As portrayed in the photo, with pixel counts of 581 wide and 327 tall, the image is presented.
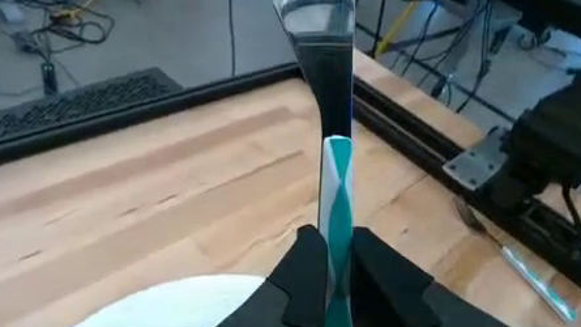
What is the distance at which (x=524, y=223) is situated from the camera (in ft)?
1.702

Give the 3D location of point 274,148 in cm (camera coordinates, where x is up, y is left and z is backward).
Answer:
(1.9, 2.0, -55.5)

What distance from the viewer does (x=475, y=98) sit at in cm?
265.1

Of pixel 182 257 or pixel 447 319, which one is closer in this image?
pixel 447 319

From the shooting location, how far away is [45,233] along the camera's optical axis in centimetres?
39.1

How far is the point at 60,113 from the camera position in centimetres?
83.7

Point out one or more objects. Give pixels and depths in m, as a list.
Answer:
- knife (325, 81): 0.108 m

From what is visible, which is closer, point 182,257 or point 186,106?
point 182,257

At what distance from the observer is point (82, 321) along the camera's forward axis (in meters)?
0.337

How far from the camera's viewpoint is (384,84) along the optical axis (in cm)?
74.6

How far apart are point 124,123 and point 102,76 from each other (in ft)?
5.440

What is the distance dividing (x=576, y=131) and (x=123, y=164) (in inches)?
19.06

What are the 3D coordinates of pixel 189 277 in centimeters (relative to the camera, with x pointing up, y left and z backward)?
(-10.5, 9.2, -38.6)

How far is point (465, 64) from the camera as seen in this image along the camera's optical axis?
296.0cm

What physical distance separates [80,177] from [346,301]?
0.427 m

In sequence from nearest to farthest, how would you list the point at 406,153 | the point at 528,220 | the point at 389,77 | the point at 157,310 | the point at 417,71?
the point at 157,310
the point at 528,220
the point at 406,153
the point at 389,77
the point at 417,71

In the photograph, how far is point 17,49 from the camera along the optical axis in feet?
6.615

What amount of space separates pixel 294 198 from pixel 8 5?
245.1 cm
